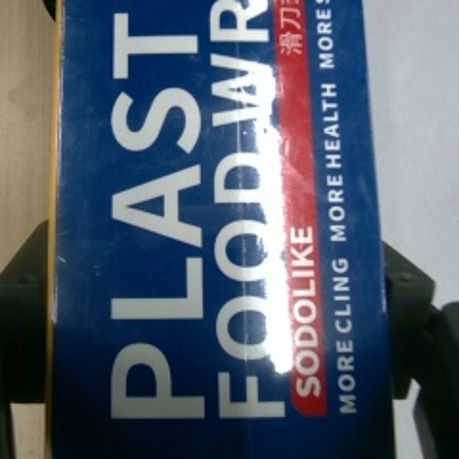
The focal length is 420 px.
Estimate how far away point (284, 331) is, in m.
0.073
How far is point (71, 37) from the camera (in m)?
0.081
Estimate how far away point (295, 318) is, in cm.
7.3
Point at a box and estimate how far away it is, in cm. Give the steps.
Position in the image: (220, 339)
Edge pixels: (54, 229), (377, 229)
Apparent size = 377 - 54 = 323 px
Actual size ~ 5.9 cm
Depth = focal length * actual size / apparent size = 420 * 5.9 / 323 = 7.7 cm
